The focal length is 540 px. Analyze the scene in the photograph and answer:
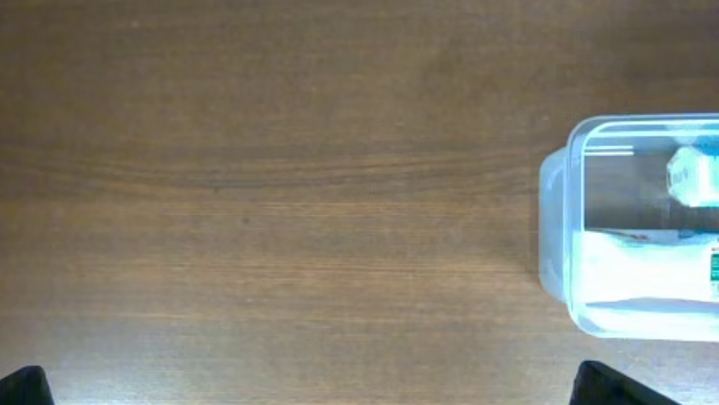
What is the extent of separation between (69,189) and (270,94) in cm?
19.2

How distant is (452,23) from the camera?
1.433ft

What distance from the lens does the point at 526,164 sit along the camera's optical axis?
16.96 inches

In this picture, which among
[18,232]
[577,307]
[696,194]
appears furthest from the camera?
[18,232]

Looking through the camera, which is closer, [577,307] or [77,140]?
[577,307]

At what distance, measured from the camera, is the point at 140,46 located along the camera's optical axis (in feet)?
1.454

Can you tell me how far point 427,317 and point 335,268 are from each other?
8.3 cm

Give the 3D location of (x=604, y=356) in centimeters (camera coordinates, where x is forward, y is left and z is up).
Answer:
(42.4, -18.8, -11.9)

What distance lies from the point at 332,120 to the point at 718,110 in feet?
0.975

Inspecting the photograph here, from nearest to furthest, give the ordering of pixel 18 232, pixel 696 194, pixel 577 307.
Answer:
1. pixel 577 307
2. pixel 696 194
3. pixel 18 232

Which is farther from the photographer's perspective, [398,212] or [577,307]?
[398,212]

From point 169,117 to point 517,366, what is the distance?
347 millimetres

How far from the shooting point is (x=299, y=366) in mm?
429

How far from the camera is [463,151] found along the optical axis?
0.432 m

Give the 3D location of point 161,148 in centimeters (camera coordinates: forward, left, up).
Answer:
(43.9, 16.8, 4.6)

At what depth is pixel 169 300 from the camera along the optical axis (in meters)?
0.434

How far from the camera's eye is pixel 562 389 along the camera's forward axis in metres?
0.424

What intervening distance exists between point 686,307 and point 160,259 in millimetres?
409

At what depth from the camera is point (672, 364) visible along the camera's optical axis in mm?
423

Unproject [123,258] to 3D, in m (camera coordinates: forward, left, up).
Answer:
(0.436, 0.200, -0.047)

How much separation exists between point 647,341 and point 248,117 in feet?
1.183

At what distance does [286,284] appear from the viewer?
432 mm
